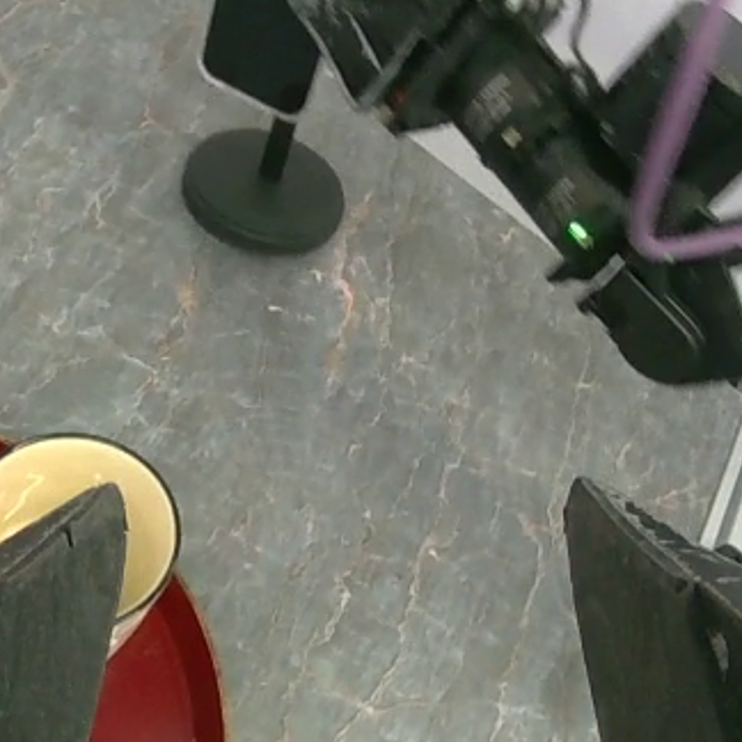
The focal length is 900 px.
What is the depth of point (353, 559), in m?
0.51
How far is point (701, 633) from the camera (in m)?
0.09
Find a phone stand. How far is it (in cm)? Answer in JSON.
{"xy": [262, 195], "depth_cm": 60.4}
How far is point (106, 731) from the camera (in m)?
0.41
